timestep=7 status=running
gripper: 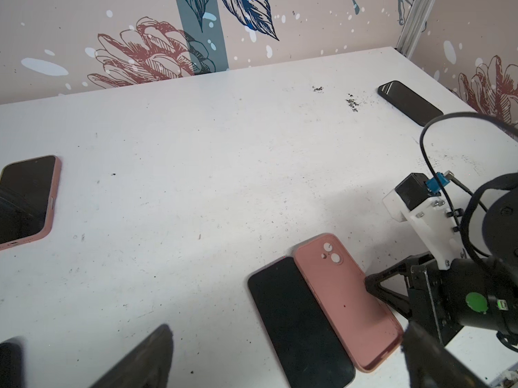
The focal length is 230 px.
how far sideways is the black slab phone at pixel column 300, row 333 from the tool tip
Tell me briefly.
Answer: Just about 19 millimeters right.
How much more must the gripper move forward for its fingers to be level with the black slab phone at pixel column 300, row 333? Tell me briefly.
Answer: 118 millimeters along the approach axis.
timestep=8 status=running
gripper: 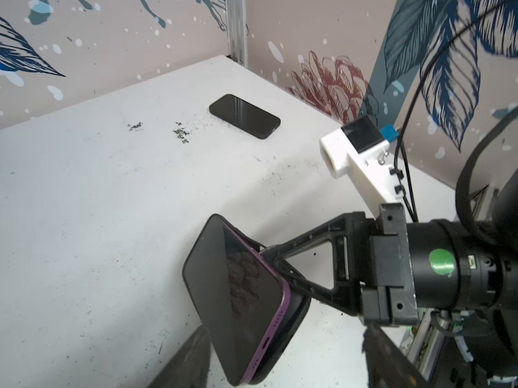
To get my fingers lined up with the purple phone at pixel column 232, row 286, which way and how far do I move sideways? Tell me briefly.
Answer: Maybe 40 millimeters left.
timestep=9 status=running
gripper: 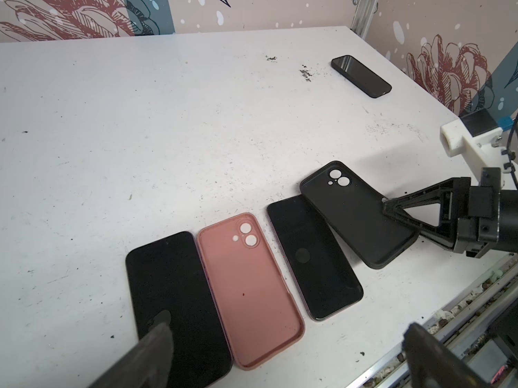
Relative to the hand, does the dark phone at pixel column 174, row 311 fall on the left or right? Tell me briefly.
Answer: Left, no doubt.
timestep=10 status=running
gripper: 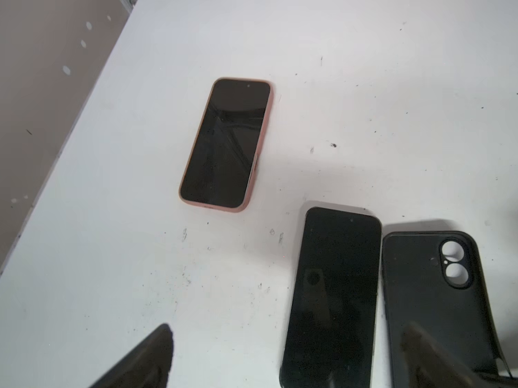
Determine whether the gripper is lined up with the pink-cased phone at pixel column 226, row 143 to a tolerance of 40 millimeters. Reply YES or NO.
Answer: NO.
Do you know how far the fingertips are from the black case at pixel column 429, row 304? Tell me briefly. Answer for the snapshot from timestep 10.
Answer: 160 millimeters, roughly.
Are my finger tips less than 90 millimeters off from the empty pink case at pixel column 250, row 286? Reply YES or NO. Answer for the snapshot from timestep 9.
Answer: NO.
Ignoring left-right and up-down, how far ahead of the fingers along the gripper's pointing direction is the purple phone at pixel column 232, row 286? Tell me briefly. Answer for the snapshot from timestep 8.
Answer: About 76 millimeters.
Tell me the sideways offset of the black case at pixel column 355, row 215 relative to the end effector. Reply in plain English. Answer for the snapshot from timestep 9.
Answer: Roughly 90 millimeters right for the black case at pixel column 355, row 215.
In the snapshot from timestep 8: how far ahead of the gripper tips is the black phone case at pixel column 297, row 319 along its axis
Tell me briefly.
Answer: 55 millimeters.
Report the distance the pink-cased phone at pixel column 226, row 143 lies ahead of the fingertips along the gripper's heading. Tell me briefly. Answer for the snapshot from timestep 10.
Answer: 194 millimeters forward.
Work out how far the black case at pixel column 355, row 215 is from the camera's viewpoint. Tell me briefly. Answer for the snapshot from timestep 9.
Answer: Approximately 294 millimeters.
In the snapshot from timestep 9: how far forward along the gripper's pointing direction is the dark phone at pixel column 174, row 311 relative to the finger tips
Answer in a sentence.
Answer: I'd say 101 millimeters.
